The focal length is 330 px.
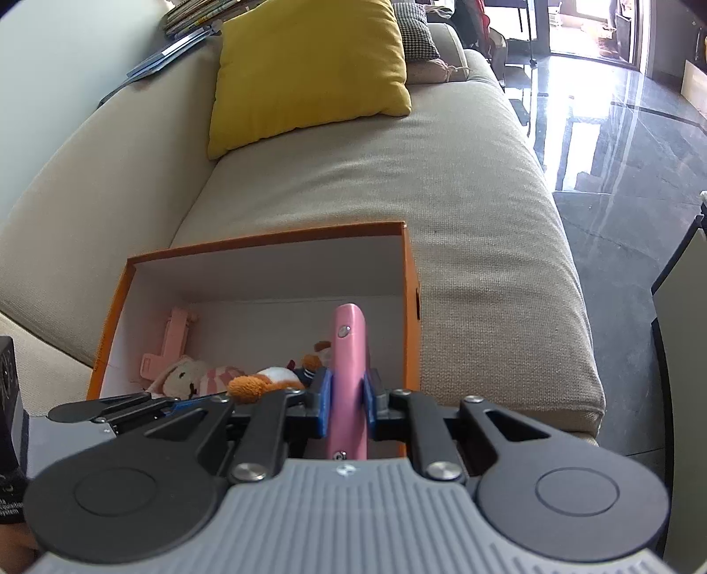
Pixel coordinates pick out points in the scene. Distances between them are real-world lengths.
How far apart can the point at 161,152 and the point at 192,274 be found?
376 mm

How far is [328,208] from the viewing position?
0.398 metres

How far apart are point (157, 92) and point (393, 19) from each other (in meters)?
0.485

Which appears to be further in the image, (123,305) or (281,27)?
(281,27)

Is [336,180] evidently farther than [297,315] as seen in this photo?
Yes

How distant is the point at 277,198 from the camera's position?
1.460 ft

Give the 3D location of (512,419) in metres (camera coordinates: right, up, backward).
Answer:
(0.044, -0.033, -0.072)

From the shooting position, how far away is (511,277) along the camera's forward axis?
0.989 feet

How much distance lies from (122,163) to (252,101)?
27.4 cm

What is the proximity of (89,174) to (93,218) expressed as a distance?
0.083 meters

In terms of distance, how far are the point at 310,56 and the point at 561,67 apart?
1799 mm

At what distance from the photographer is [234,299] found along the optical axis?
337mm

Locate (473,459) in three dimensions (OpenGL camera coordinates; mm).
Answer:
(32, -41, -69)

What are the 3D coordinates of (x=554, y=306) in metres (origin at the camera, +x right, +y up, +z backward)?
(0.213, -0.012, -0.280)

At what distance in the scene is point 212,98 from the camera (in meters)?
0.586

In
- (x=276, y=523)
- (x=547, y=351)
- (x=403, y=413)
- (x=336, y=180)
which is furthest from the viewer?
(x=336, y=180)

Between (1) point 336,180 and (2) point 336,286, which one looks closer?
(2) point 336,286

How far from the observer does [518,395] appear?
0.832ft

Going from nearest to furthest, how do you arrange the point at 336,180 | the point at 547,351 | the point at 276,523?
the point at 276,523 → the point at 547,351 → the point at 336,180

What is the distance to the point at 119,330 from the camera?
27.9cm

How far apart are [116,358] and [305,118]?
48.5cm

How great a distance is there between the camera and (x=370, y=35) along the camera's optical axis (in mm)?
440

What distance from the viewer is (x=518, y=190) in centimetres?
34.3
